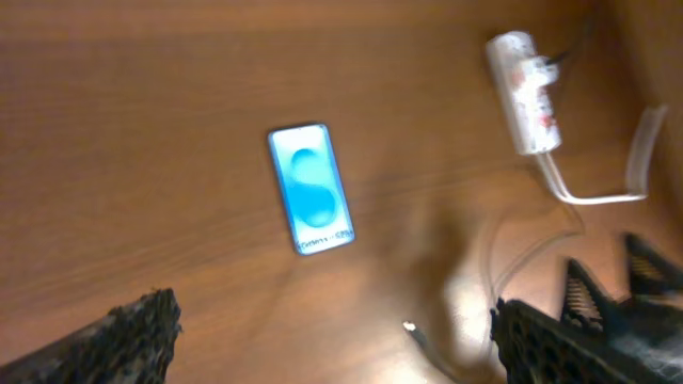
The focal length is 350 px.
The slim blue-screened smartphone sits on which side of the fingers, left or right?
Left
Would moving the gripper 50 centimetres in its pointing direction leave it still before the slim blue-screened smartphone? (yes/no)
No
